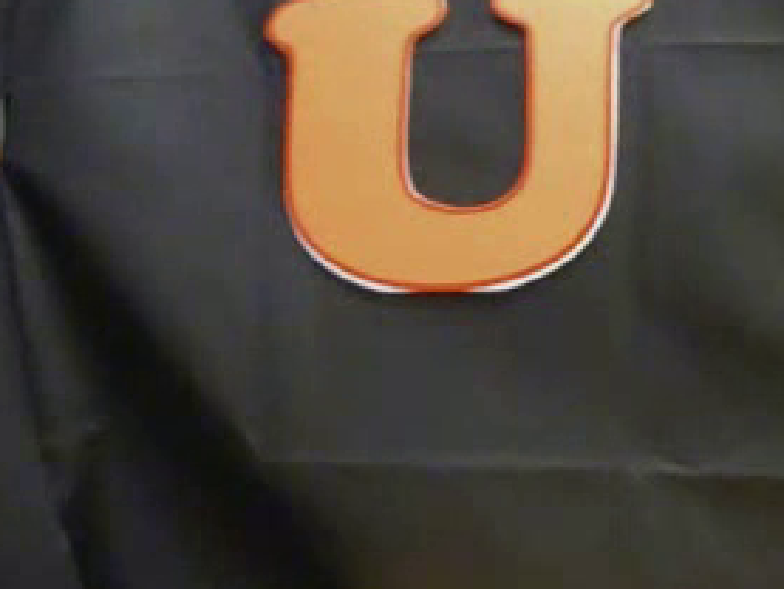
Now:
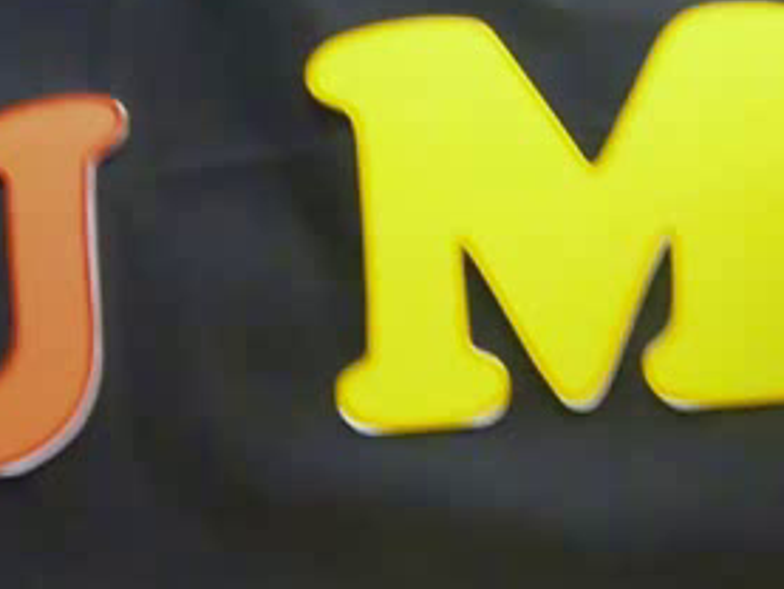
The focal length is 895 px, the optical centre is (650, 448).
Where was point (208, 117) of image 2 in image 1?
[723, 4]
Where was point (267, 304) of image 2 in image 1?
[774, 165]
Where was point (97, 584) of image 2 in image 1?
[564, 404]
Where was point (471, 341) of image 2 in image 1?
out of view
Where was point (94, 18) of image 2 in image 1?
out of view
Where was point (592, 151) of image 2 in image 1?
out of view
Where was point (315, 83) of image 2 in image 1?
out of view
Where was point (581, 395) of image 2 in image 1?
out of view
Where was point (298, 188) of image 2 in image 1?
out of view
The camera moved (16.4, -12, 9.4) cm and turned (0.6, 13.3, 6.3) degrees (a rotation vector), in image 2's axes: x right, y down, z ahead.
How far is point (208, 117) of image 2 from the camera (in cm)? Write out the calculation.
Same point in image 1: (723, 4)
Lens distortion: too large to triangulate
Depth ~ 46.8 cm
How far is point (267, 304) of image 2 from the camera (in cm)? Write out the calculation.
Same point in image 1: (774, 165)
Lens distortion: too large to triangulate
Depth ~ 50.3 cm
